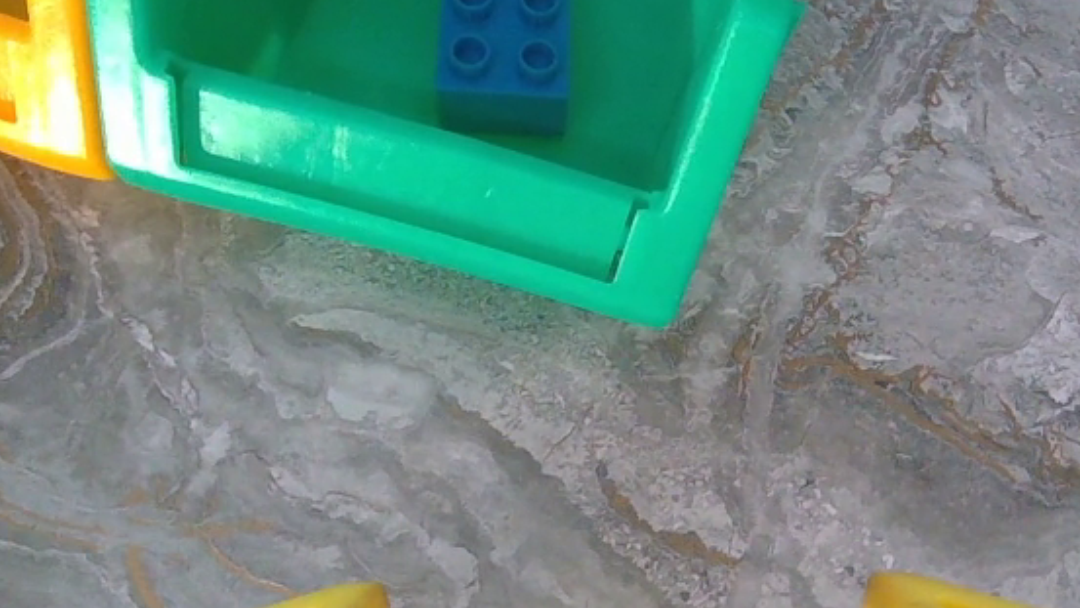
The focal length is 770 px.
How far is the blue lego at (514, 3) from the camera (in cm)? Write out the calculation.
Physical size ≈ 3.0 cm
Edges: (445, 1), (570, 6)
Apparent size = √((570 - 445)² + (6 - 1)²) = 125 px
Distance = focal length · physical size / apparent size = 770 · 3.0 / 125 = 18.5 cm
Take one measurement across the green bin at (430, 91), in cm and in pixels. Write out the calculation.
Physical size ≈ 12.4 cm
Edges: (100, 91), (760, 91)
Apparent size = 760 - 100 = 660 px
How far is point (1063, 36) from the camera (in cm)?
23.4
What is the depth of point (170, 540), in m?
0.17
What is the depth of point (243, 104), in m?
0.15
